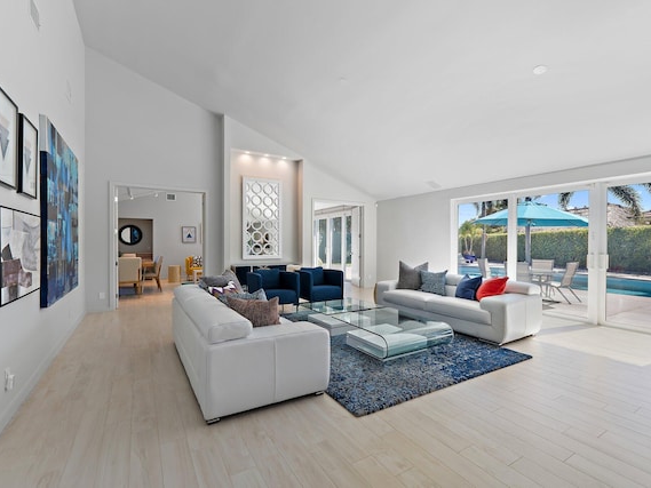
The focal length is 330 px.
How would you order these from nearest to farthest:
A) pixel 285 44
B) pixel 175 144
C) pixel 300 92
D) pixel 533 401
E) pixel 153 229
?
pixel 533 401, pixel 285 44, pixel 300 92, pixel 175 144, pixel 153 229

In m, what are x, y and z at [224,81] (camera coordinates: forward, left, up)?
(5.19, 1.59, 2.56)

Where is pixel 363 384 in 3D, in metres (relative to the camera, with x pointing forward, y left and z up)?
(2.70, -0.31, -1.15)

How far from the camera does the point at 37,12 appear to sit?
281cm

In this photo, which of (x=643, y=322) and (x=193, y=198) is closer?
(x=643, y=322)

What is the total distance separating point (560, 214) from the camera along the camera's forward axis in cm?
517

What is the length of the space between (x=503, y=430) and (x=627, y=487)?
23.2 inches

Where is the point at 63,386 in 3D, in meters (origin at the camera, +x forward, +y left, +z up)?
(2.68, 2.15, -1.17)

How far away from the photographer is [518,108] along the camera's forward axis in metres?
3.91

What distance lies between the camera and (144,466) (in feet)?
5.66

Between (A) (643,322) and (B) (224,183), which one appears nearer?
(A) (643,322)

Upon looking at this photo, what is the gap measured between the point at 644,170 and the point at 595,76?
1828mm

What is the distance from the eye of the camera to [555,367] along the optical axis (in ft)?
10.3

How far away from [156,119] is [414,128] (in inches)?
179

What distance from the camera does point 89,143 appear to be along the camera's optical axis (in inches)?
213

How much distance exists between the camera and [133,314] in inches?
208

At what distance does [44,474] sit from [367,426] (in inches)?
69.4

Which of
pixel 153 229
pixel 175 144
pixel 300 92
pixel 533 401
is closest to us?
pixel 533 401

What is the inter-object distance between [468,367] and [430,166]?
3.85 meters

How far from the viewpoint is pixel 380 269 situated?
8.42 m

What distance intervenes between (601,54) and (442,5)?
4.90 ft

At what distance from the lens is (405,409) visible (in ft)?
7.70

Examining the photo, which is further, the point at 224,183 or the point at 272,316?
the point at 224,183
